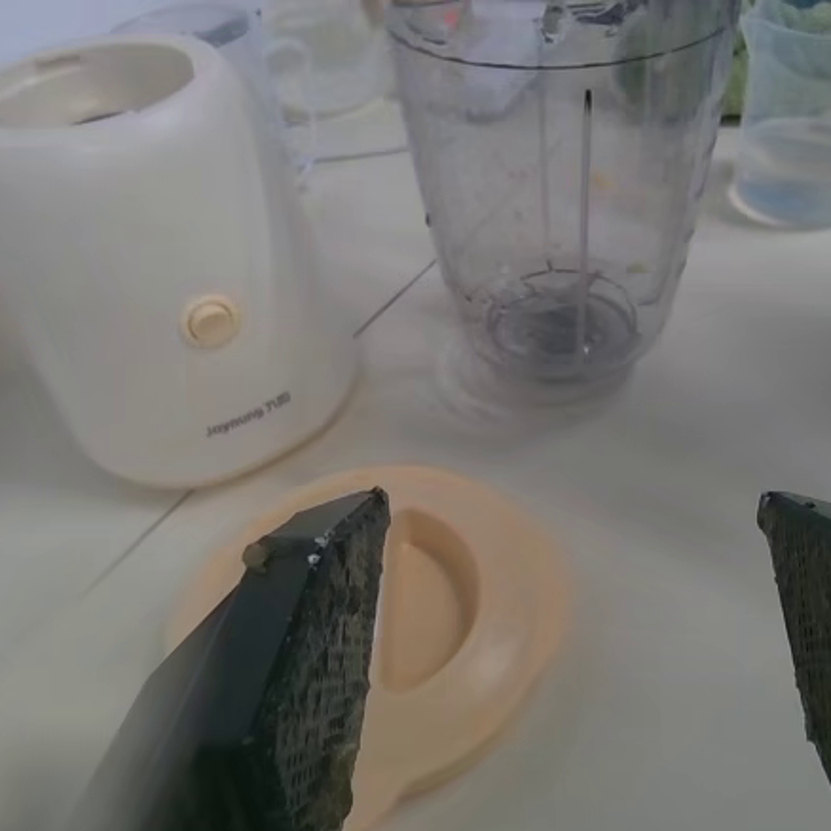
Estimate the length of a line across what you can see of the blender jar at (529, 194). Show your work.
Actual span ≈ 11.1 cm
Opposite edges: (424, 194), (702, 194)
Span in the image = 702 - 424 = 278 px
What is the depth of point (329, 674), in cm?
7.3
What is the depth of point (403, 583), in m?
0.271
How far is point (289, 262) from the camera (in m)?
0.307
